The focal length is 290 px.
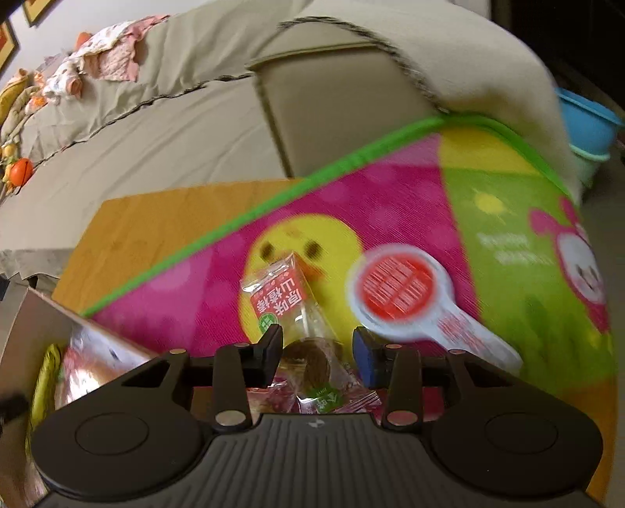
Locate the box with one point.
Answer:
(51, 313)

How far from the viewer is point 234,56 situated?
0.66m

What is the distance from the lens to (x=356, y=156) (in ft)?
0.77

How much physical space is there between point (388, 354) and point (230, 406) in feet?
0.19

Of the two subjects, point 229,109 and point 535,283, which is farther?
point 229,109

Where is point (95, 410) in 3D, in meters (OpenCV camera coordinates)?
(-0.052, 0.035, 0.047)

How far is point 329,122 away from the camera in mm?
223

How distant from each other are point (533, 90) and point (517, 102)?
1.9 cm

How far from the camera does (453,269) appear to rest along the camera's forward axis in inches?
7.12

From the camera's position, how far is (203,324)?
0.19m

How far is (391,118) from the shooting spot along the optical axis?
0.21m

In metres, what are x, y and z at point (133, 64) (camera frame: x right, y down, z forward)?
(-0.609, -0.662, 0.654)

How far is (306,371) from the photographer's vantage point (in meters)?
0.12

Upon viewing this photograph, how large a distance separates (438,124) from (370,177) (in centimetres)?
7.4

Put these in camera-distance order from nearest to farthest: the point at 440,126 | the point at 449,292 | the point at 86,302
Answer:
the point at 449,292 < the point at 440,126 < the point at 86,302

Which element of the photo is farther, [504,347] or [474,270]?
[474,270]

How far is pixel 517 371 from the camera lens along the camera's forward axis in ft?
0.41

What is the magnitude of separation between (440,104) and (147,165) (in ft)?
1.75
